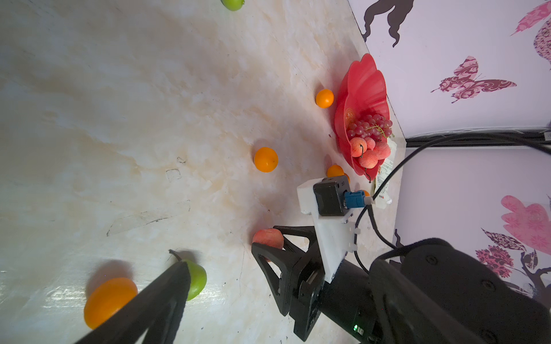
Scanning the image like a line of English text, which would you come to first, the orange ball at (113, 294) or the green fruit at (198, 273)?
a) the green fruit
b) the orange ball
b
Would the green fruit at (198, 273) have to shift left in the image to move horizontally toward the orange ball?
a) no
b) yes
b
